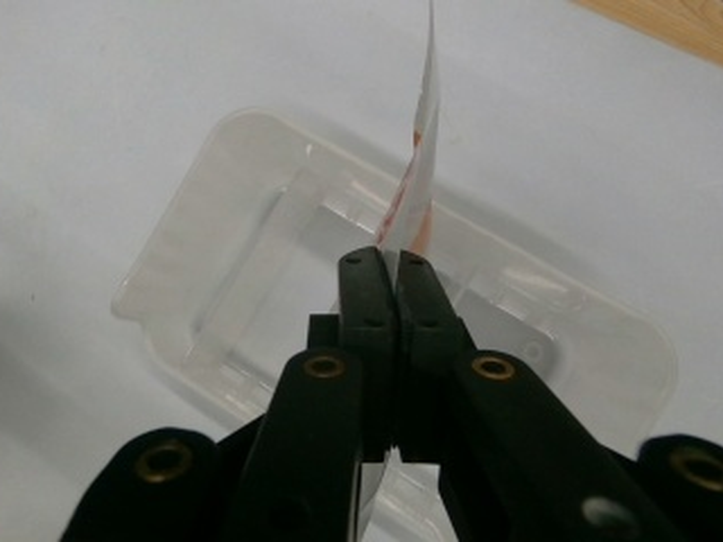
* **camera depth of the surface at x=541, y=159:** 13 in
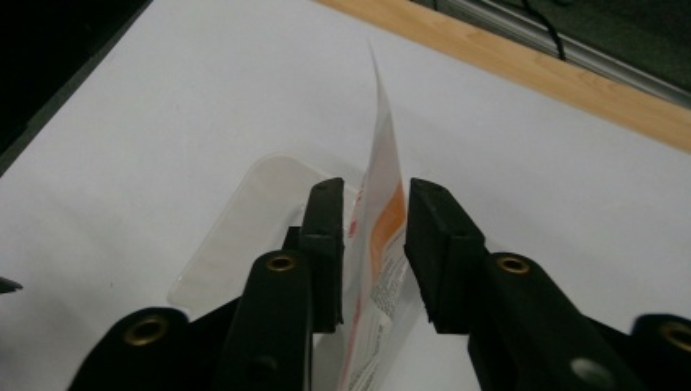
* **camera depth of the surface at x=621, y=193:** 12 in
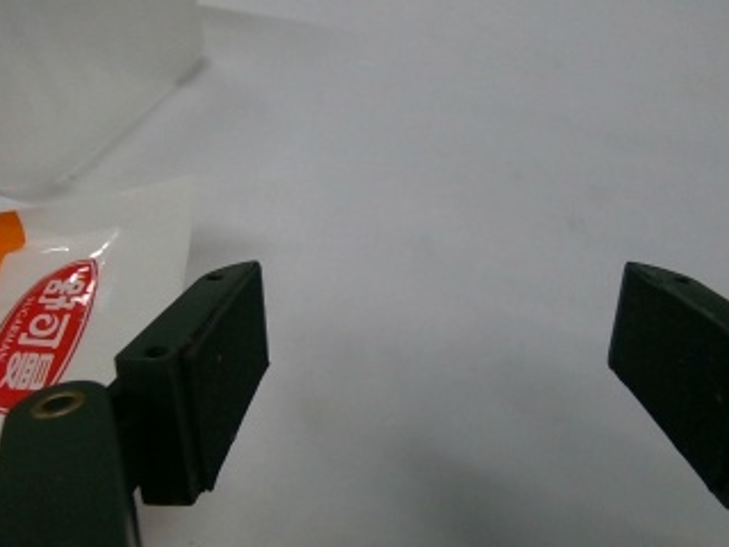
* **camera depth of the bag @ x=17, y=308:** 6 in
